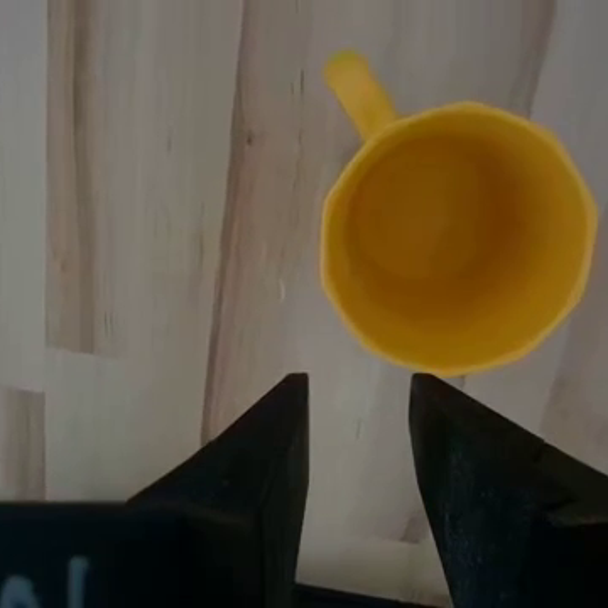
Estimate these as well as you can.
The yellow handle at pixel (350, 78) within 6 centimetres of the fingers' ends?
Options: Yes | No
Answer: No
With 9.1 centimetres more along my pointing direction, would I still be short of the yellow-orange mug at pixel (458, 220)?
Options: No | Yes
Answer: Yes
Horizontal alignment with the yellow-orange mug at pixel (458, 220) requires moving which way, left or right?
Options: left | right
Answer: right
